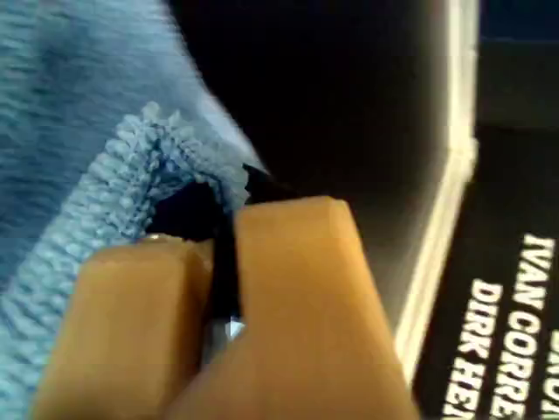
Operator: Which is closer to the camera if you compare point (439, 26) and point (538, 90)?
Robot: point (439, 26)
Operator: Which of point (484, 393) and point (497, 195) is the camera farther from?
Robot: point (497, 195)
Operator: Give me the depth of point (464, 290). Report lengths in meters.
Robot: 0.492 m
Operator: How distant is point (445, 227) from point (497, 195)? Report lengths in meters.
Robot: 0.096 m
